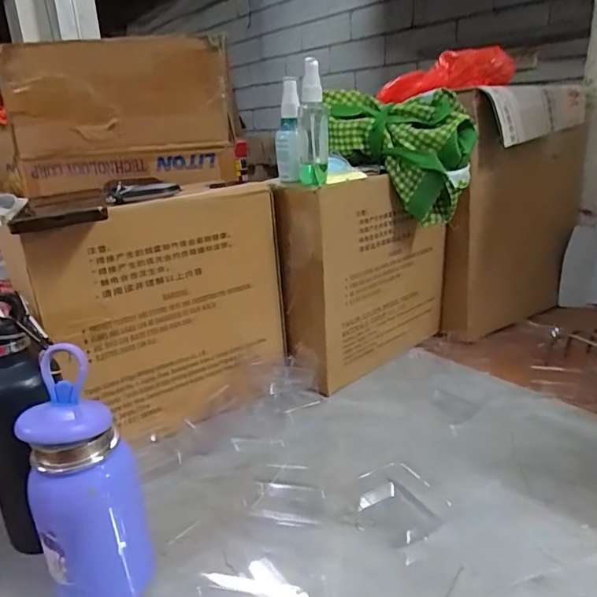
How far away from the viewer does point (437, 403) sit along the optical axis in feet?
2.092

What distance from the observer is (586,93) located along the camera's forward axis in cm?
88.1

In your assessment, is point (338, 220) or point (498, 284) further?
point (498, 284)

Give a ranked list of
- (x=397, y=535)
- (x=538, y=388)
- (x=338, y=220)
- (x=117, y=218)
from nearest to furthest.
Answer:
(x=397, y=535), (x=117, y=218), (x=338, y=220), (x=538, y=388)

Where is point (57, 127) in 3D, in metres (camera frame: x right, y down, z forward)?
(-0.363, -0.257, 0.753)

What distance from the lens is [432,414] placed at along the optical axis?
615mm

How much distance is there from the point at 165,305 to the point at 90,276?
9.0 cm

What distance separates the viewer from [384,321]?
0.727 metres

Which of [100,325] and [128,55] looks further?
[128,55]

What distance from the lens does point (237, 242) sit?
60.5cm

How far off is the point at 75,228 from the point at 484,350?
1.981 ft

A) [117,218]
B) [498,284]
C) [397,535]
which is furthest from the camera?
[498,284]

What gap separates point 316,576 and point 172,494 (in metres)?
0.184

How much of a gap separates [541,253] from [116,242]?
74.5 cm

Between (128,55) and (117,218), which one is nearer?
(117,218)

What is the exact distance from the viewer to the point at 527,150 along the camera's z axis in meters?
0.811

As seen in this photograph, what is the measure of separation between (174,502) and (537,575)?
33.0 centimetres

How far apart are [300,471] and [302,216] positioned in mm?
293

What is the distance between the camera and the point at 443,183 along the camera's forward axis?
2.120 ft

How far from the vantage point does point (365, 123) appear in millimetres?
668

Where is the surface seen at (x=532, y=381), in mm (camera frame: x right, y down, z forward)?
(318, 113, 681)

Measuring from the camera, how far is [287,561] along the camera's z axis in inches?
16.38

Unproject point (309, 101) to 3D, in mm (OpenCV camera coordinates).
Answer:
(13, -227, 578)
